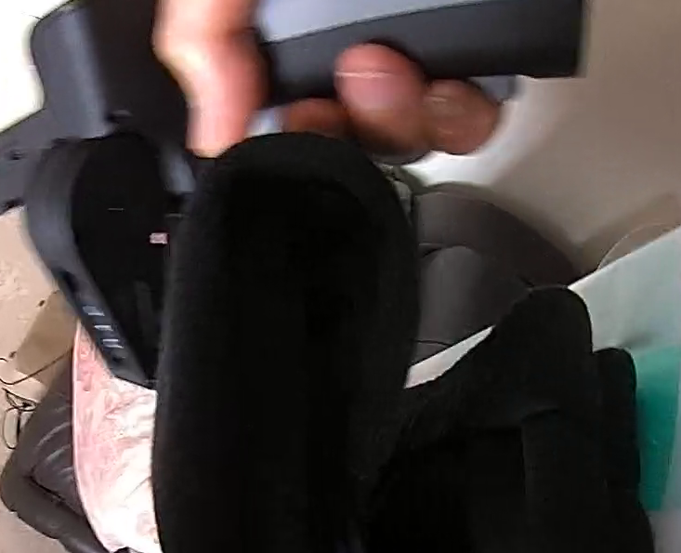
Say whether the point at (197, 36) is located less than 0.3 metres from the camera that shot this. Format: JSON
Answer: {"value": true}
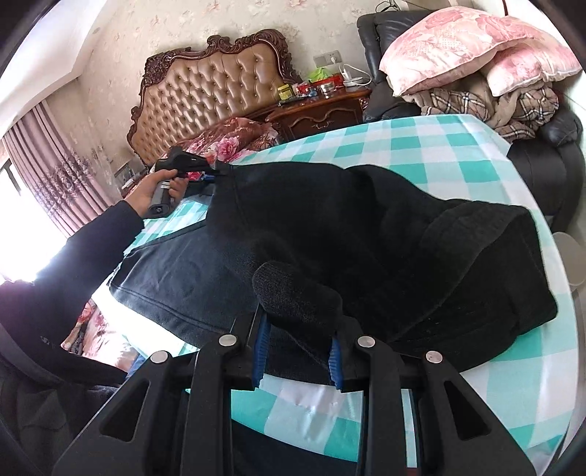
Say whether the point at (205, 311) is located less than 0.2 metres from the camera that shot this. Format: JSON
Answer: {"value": false}
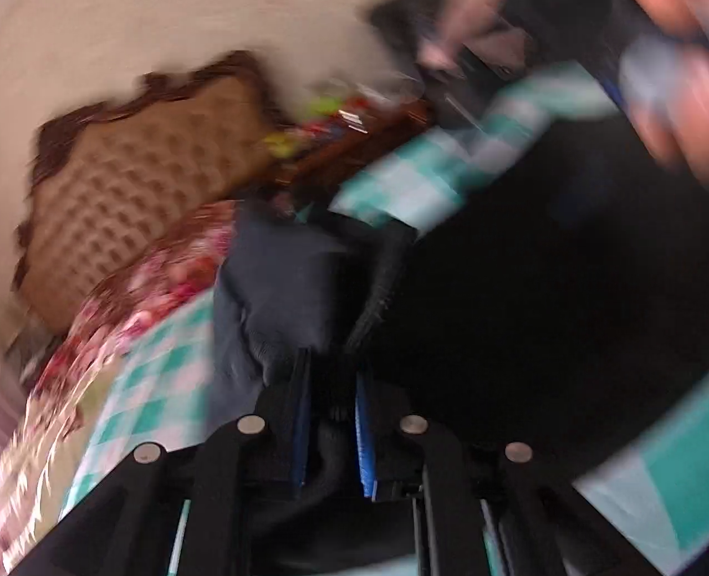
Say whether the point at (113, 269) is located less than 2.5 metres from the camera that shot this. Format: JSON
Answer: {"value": true}
